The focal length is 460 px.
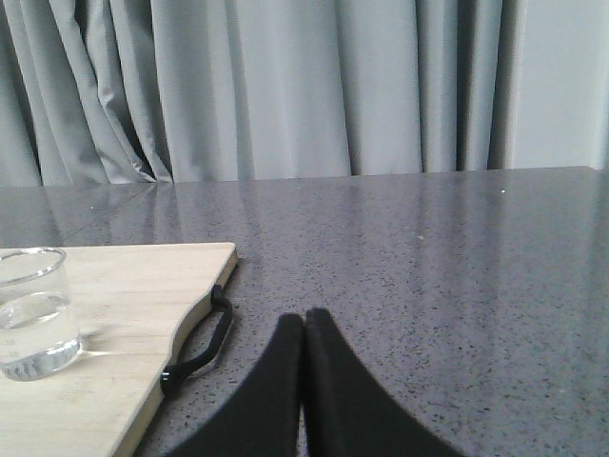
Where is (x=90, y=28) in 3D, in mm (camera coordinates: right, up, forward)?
(-316, 277, 683)

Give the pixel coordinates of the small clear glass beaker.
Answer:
(33, 313)

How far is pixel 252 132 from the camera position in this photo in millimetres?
768

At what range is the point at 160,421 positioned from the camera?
0.25m

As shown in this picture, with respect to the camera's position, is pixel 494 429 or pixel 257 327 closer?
pixel 494 429

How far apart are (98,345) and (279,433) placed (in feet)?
0.85

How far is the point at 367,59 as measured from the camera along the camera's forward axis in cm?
69.3

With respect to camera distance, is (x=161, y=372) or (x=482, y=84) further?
(x=482, y=84)

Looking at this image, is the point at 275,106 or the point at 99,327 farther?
the point at 275,106

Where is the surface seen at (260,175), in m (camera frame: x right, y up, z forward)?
(-0.081, 0.072, 0.784)

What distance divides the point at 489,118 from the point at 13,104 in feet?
2.48

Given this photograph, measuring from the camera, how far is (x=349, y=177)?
28.68 inches

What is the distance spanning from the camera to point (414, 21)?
0.66 metres

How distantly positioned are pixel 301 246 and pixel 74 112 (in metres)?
0.50

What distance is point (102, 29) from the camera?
680 millimetres

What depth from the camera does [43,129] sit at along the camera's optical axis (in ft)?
2.49

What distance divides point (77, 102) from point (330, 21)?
16.58 inches

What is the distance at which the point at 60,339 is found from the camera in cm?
27.4
